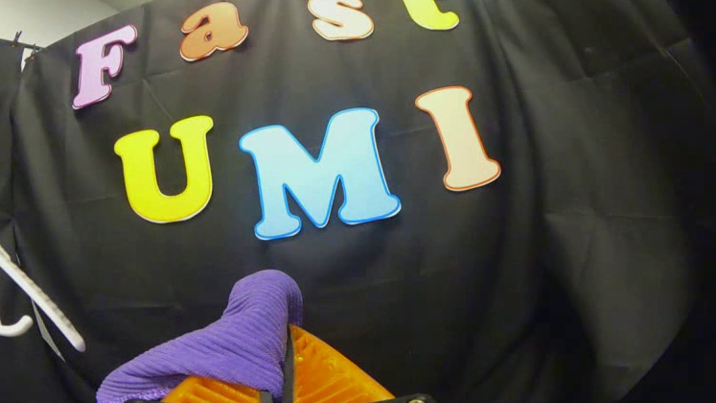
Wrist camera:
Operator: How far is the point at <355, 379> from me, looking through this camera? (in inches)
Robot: 3.8 inches
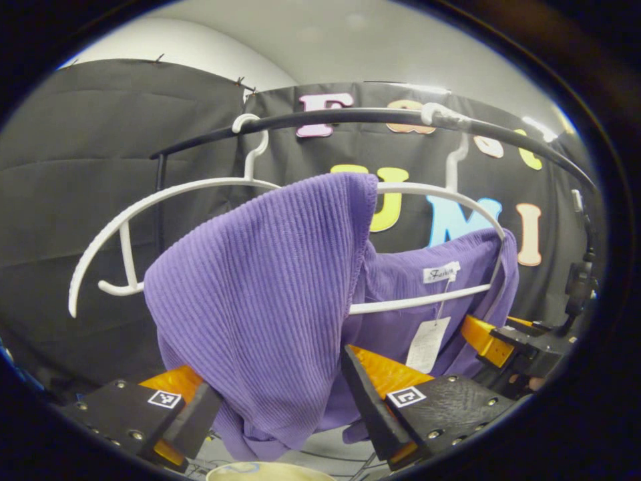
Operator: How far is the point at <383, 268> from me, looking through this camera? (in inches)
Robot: 6.1 inches
